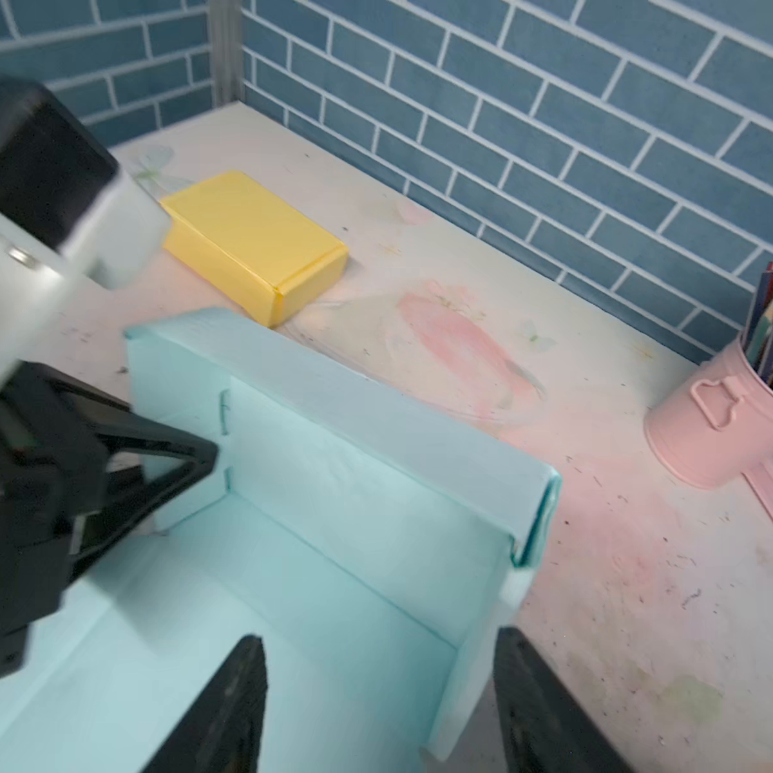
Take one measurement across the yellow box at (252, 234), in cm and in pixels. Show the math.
Physical span ≈ 11.4 cm
Edges: (214, 284), (281, 199)
Span in the image = √((281 - 214)² + (284 - 199)²) = 108 px
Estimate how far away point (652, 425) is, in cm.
44.7
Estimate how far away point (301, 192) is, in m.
0.556
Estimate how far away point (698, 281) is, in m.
0.516
